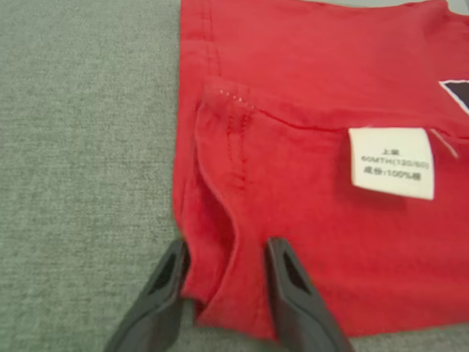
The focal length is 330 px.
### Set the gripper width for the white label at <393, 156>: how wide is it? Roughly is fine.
3 centimeters.

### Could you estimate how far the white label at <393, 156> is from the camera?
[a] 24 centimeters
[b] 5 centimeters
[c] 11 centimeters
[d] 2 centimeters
[c]

